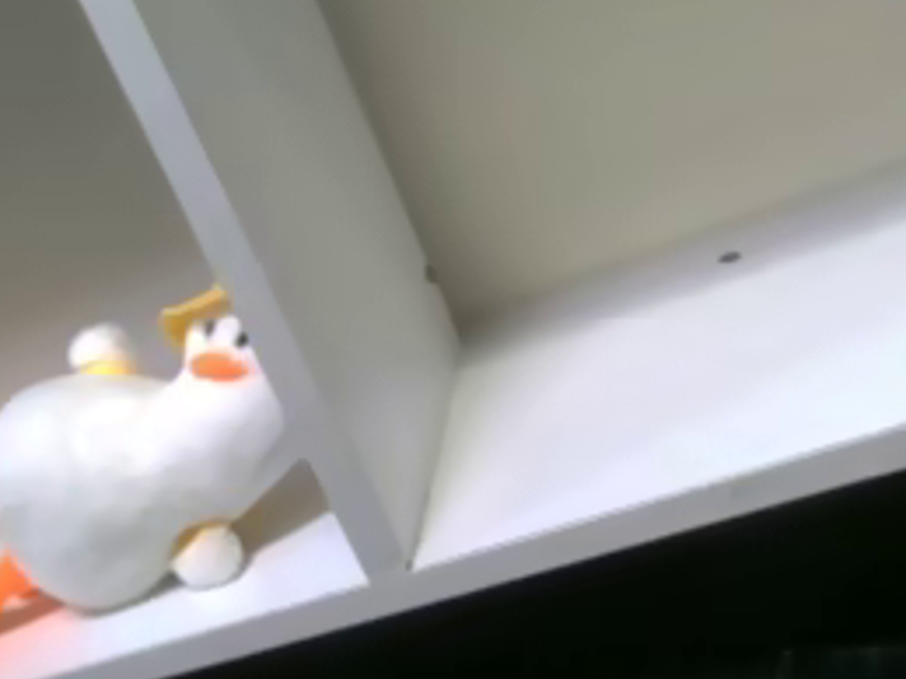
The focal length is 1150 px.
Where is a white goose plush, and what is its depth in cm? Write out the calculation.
Position in the image: (131, 460)
Opposite edges: (43, 383), (117, 605)
Apparent size = sqrt((117 - 43)**2 + (605 - 383)**2) = 234 px
Physical size ~ 7.4 cm
Depth = focal length * physical size / apparent size = 1150 * 7.4 / 234 = 36.4 cm
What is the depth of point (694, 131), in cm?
43.9
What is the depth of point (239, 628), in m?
0.337
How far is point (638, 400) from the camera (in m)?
0.357
